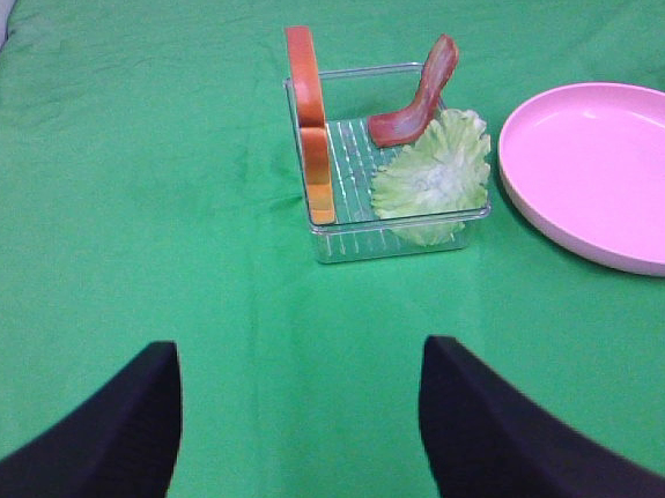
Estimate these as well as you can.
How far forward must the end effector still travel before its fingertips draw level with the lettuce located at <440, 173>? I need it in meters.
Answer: 0.350 m along the approach axis.
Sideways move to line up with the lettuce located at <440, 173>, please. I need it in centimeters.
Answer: 12.2 cm to the right.
